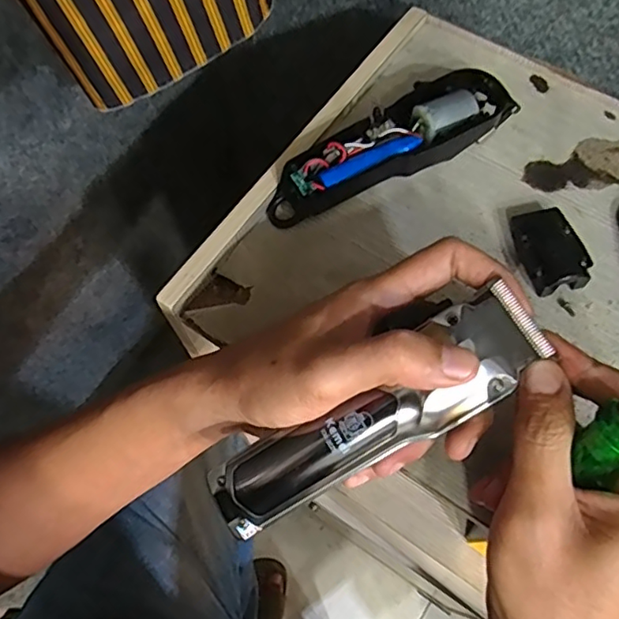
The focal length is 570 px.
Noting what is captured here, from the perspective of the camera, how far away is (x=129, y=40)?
0.330m

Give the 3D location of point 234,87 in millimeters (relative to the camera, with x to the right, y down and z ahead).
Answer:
(-90, -266, 683)

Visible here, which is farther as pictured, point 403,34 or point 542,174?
point 403,34

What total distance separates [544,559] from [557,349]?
8.7 cm

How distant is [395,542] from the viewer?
0.792m

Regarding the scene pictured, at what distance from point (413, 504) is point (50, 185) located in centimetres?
46.9

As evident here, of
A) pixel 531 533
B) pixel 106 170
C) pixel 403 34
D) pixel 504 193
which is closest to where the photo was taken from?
pixel 531 533

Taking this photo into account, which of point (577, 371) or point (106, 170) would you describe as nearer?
point (577, 371)

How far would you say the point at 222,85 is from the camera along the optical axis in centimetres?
67.3

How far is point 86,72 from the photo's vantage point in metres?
0.334

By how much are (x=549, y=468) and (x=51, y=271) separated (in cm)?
54.6

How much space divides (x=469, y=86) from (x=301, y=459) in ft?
0.878

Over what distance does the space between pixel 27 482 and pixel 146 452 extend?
7.4 centimetres

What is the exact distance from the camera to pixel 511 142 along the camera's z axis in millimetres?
392

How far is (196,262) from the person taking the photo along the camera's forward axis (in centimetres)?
34.9

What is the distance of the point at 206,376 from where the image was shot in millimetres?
285

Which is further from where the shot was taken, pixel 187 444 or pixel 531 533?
pixel 187 444

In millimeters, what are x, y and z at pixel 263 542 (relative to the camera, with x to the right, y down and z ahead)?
(-92, 465, 1144)

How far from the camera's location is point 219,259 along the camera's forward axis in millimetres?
359

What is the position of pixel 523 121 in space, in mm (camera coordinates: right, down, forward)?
(149, -131, 398)

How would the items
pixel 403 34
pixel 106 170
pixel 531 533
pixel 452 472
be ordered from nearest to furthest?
pixel 531 533
pixel 452 472
pixel 403 34
pixel 106 170

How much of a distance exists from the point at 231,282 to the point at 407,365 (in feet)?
0.543

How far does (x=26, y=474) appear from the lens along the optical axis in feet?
1.055
